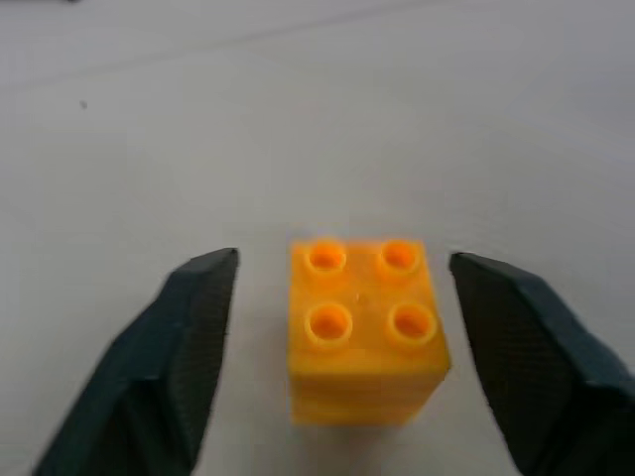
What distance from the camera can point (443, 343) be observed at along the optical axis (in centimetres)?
8.4

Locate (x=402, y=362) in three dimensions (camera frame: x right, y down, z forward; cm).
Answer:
(1.8, 2.6, 8.3)

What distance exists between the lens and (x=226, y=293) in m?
0.094

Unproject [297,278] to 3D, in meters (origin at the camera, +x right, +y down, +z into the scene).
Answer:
(-0.005, 0.010, 0.100)

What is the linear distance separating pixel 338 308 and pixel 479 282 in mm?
35

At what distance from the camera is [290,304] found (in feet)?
0.312

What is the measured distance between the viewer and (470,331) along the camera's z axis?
0.097 meters

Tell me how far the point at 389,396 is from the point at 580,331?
0.150ft

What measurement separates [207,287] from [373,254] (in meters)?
0.044

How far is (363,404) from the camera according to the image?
3.79 inches

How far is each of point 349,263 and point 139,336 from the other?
0.054m

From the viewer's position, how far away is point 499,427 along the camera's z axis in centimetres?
8.2

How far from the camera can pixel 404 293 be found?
9.4 centimetres

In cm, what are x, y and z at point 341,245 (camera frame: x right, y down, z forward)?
(0.6, 0.2, 10.4)

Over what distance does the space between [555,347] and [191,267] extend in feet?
0.226

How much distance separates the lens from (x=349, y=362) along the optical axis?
0.084 metres

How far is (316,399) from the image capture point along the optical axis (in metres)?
0.094
